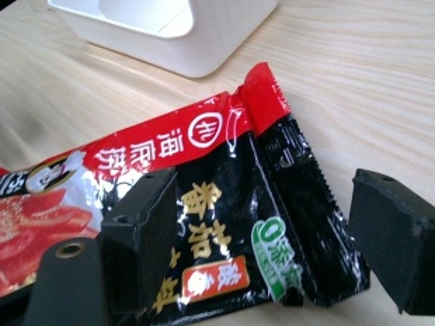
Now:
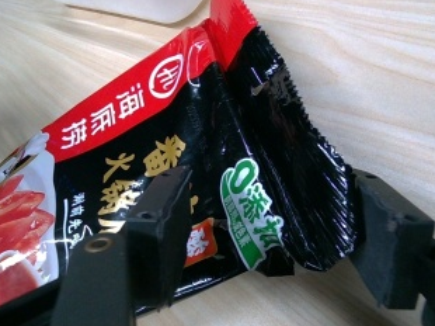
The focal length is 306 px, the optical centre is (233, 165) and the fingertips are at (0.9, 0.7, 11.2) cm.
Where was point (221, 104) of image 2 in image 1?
[255, 169]
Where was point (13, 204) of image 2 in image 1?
[61, 217]
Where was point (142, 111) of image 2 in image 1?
[181, 155]
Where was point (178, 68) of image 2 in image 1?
[217, 125]
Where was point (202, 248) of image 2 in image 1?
[236, 279]
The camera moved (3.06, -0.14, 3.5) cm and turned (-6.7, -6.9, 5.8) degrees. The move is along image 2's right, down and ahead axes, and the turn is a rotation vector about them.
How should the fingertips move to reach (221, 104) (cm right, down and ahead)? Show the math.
In image 1: (255, 169)
Lens distortion: small
Corrected for the turn = (255, 169) rotated by (6.7, 6.9, -5.8) degrees = (291, 129)
Parallax in x = 291 - 221 = 70 px
Pixels from centre = 291 - 233 = 58 px
Depth = (focal length × move right - pixels from centre × move ahead) / parallax = (306 × 3.06 - 58 × 3.5) / 70 = (936.36 - 203) / 70 = 733.36 / 70 = 10.5 cm
Right of the camera = (x - centre x) × depth / focal length = (221 - 233) × 10.5 / 306 = -0.4 cm
Down from the camera = (y - centre y) × depth / focal length = (104 - 165) × 10.5 / 306 = -2.1 cm
From the fingertips = (right, down, depth) - fingertips = (-0.4, -2.1, 10.5) - (0.9, 0.7, 11.2) = (-1.3, -2.8, -0.7) cm
Would closing now pinch that exact spot? no
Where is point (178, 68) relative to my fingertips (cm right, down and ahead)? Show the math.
In image 1: (217, 125)
Lens distortion: small
Corrected for the turn = (217, 125) rotated by (6.7, 6.9, -5.8) degrees = (248, 88)
Parallax in x = 248 - 178 = 70 px
Pixels from centre = 248 - 233 = 15 px
Depth = (focal length × move right - pixels from centre × move ahead) / parallax = (306 × 3.06 - 15 × 3.5) / 70 = (936.36 - 52.5) / 70 = 883.86 / 70 = 12.6 cm
Right of the camera = (x - centre x) × depth / focal length = (178 - 233) × 12.6 / 306 = -2.3 cm
Down from the camera = (y - centre y) × depth / focal length = (68 - 165) × 12.6 / 306 = -4.0 cm
From the fingertips = (right, down, depth) - fingertips = (-2.3, -4.0, 12.6) - (0.9, 0.7, 11.2) = (-3.2, -4.7, 1.4) cm
Would closing now pinch that exact spot? no
